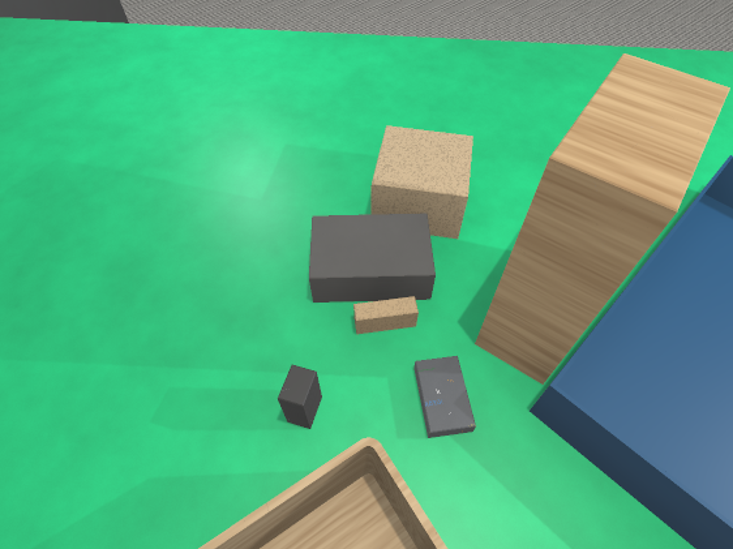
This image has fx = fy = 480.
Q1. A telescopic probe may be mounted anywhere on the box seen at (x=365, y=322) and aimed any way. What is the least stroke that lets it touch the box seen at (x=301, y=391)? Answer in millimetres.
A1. 66 mm.

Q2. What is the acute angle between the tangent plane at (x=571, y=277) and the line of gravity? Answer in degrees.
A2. 0°.

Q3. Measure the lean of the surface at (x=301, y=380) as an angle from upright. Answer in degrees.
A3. 90°.

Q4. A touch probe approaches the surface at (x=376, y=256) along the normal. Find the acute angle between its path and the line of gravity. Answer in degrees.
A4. 0°.

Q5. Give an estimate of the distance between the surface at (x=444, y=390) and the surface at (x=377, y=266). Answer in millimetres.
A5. 123 mm.

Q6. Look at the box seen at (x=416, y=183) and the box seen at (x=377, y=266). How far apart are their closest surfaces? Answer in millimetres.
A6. 7 mm.

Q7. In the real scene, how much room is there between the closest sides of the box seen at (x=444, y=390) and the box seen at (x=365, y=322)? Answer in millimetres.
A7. 40 mm.

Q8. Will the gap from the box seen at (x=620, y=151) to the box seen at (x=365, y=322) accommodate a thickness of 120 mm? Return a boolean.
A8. False

